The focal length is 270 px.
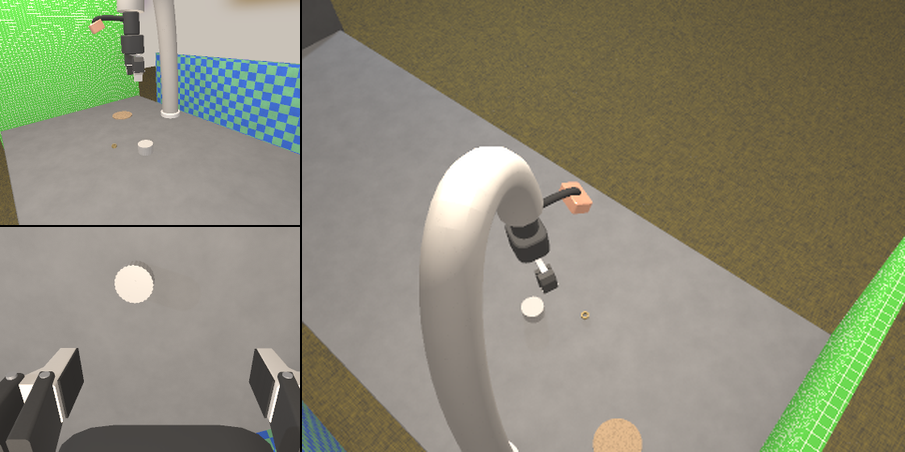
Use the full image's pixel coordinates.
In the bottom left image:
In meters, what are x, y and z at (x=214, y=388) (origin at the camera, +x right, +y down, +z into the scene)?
(0.110, 0.083, 0.453)

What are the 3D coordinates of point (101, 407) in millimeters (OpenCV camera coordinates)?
(-82, 120, 487)

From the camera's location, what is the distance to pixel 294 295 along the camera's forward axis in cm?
37.1

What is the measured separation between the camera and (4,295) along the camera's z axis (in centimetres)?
40.3

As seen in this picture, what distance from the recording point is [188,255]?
357 millimetres

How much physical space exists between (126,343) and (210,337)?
131mm

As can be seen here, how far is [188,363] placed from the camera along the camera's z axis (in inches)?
17.09

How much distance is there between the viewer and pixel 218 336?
16.07 inches

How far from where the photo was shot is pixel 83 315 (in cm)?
40.9

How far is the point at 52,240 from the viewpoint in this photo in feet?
1.19

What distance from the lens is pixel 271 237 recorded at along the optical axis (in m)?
0.34

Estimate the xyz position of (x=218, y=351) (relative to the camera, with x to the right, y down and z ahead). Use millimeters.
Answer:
(109, 19, 420)

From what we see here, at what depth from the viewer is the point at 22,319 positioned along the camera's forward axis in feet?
1.37
